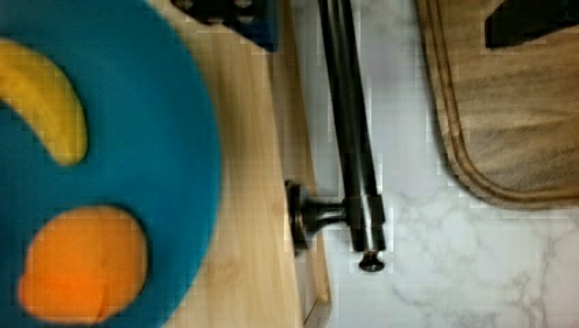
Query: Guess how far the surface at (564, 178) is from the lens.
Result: 0.310 m.
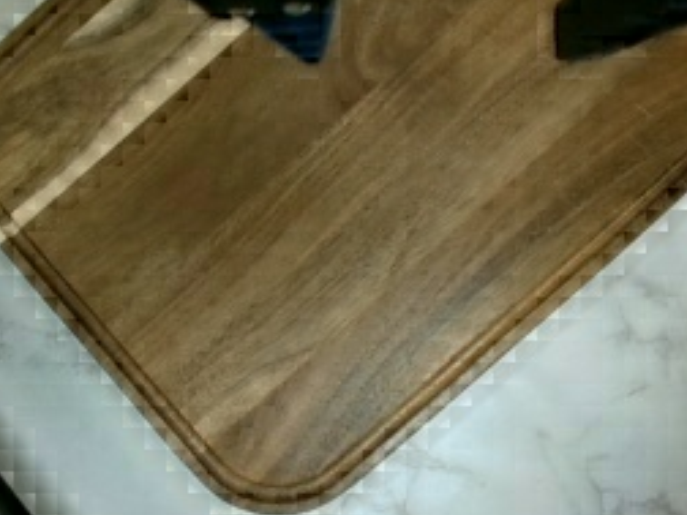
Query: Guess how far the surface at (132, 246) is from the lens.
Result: 0.450 m.
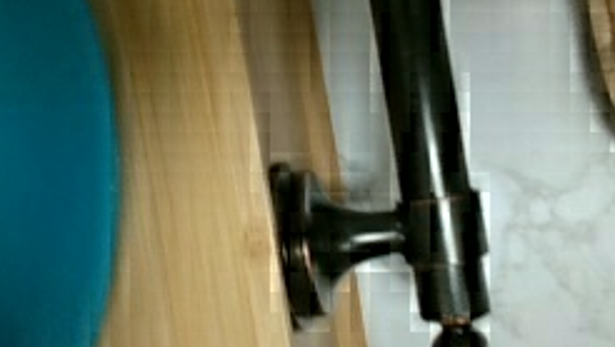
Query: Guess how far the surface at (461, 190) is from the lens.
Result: 0.225 m.
